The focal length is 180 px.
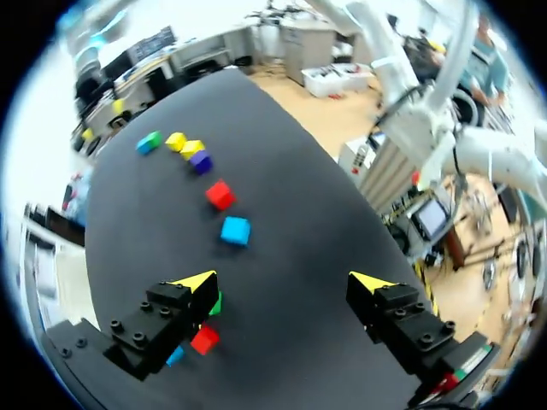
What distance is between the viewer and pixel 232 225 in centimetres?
24.0

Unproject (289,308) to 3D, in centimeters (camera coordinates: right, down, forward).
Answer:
(1.0, 13.6, 21.9)

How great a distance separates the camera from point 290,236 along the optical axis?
0.261 meters

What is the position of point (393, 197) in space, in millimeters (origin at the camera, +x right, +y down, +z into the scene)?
(401, -40, 557)

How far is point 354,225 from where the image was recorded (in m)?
0.260

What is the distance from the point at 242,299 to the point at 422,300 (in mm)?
287

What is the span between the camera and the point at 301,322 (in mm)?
210

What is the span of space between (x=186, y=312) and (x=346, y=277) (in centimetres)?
22.0

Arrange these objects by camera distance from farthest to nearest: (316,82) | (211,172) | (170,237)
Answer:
1. (316,82)
2. (211,172)
3. (170,237)

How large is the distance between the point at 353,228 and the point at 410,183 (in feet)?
1.191

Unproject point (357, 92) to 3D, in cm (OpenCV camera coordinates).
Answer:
(88.1, -135.4, 163.8)

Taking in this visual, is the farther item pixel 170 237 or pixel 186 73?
pixel 186 73

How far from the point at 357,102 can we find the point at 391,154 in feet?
4.989

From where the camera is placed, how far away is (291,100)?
1594 millimetres

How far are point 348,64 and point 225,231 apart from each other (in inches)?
93.38

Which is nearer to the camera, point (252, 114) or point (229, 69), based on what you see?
point (252, 114)

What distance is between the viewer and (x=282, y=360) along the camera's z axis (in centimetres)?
18.6

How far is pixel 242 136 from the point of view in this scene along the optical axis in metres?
0.353

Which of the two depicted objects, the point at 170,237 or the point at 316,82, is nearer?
the point at 170,237

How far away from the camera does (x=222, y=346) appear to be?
0.198 meters

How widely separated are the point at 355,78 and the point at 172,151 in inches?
80.32

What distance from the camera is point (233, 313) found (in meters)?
0.219

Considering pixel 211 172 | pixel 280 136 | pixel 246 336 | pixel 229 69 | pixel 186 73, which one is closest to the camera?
pixel 246 336
